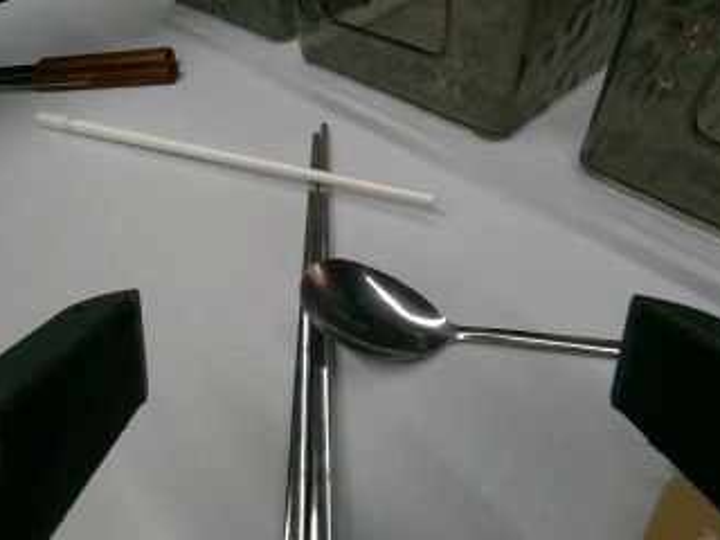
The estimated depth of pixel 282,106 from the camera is 0.270 m.
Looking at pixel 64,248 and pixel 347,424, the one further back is pixel 64,248.
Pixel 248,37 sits 0.335 m from the camera.
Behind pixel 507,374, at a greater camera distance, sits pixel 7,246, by 0.058 m.
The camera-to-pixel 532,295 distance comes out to 0.172 m.
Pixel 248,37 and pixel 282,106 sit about 0.102 m from each other.
